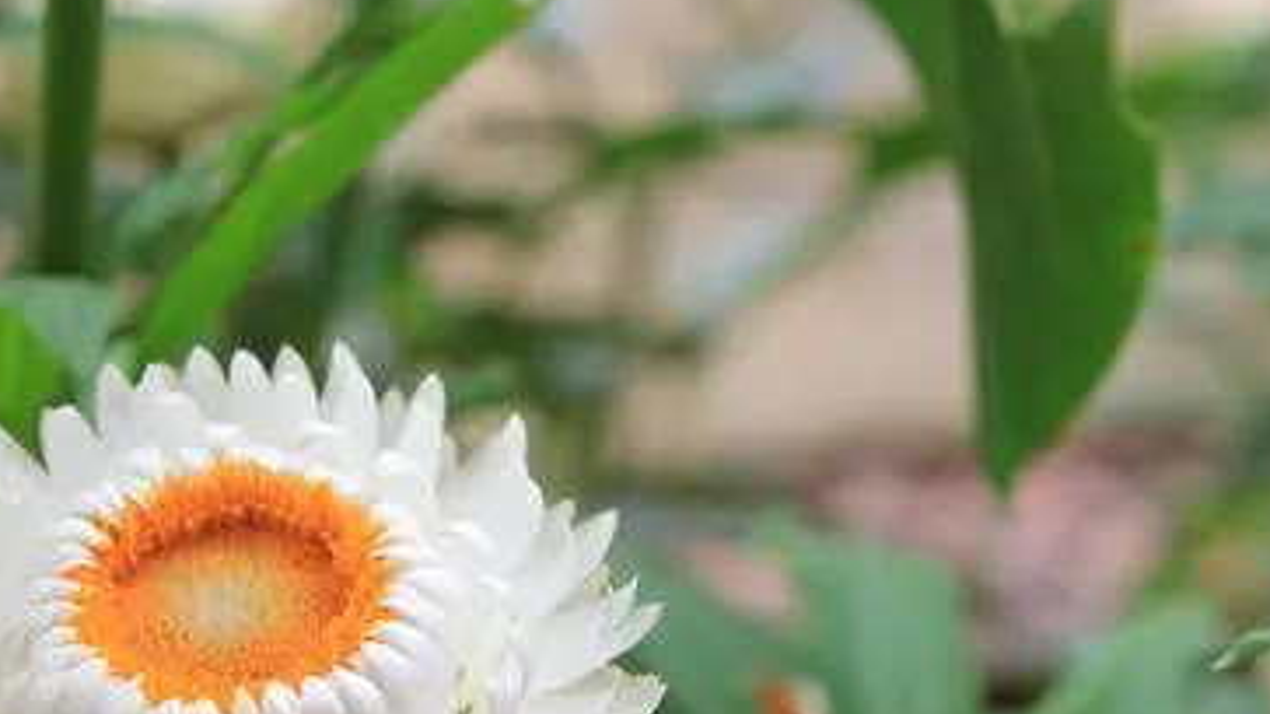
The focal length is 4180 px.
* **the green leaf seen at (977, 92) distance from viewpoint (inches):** 12
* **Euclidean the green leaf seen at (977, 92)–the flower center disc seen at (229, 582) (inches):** 4
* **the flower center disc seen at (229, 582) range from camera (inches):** 10
